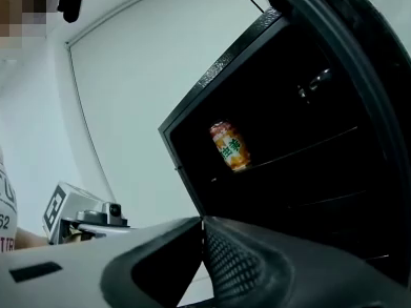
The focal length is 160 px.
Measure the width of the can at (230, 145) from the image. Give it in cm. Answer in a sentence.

Edge to edge, the can at (230, 145) spans 5.4 centimetres.

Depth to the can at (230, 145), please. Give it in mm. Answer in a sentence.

Measured from the camera, the can at (230, 145) is 322 millimetres away.

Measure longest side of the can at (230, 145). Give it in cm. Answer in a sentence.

Lengthwise, the can at (230, 145) comes in at around 10.9 centimetres.

